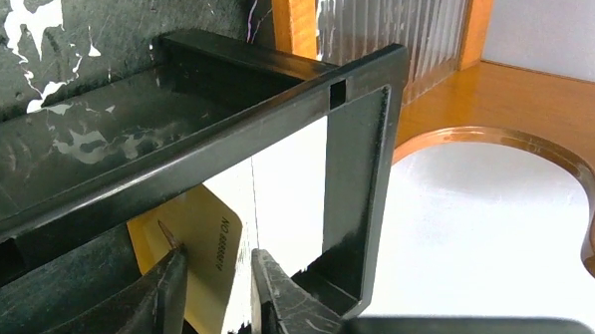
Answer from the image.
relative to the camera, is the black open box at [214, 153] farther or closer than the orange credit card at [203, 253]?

closer

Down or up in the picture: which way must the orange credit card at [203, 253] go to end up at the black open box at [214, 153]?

up

